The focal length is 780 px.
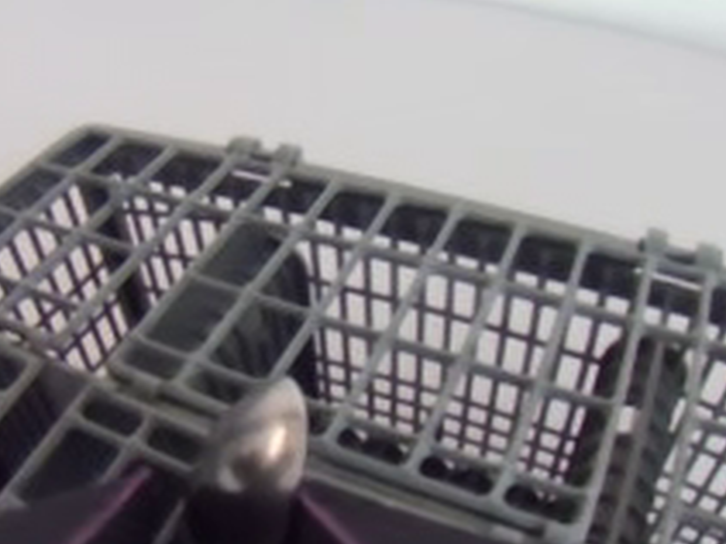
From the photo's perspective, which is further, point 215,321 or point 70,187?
point 70,187

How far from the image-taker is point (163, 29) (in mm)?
525

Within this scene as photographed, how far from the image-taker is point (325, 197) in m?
0.170

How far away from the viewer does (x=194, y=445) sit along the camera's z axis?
12.5 centimetres

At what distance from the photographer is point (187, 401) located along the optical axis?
12.9cm

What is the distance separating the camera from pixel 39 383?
0.440 ft

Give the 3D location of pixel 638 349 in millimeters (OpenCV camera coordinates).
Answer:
(53, 14, 143)

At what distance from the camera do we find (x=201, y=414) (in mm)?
129

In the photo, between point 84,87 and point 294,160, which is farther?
point 84,87

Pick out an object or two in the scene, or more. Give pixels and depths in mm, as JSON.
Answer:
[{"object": "utensil", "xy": [263, 445], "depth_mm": 97}]

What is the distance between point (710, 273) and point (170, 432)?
109mm

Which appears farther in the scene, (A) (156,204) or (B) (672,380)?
(A) (156,204)

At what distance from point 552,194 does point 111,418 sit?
278 millimetres

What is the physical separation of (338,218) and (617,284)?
62mm

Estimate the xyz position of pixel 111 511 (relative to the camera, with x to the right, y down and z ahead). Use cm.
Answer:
(-2.6, 2.6, 7.8)

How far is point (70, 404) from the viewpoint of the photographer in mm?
132

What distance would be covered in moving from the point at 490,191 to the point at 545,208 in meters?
0.028

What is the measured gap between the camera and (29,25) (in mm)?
559
